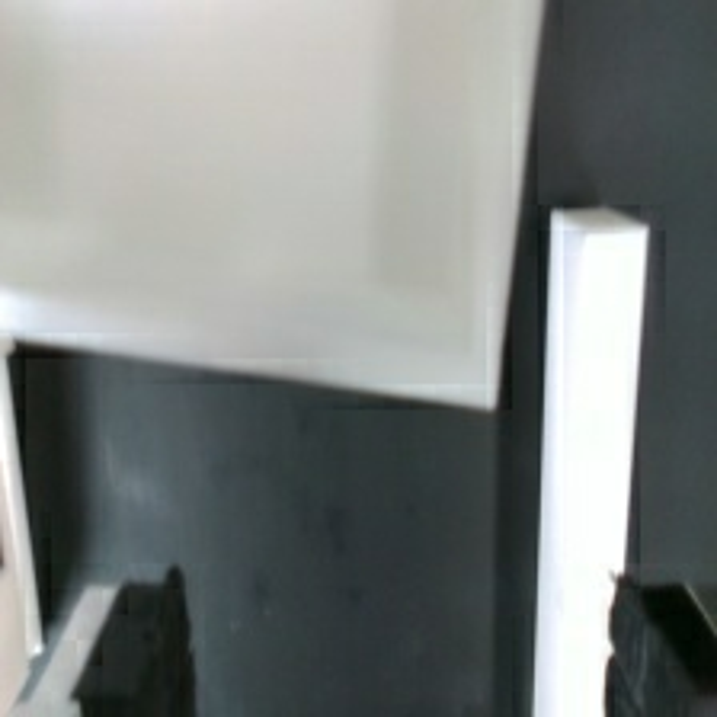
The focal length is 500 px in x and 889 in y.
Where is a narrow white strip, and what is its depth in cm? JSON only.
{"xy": [600, 257], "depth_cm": 17.1}
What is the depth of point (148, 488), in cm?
21.0
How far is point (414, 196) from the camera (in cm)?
19.5
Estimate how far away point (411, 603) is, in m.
0.22
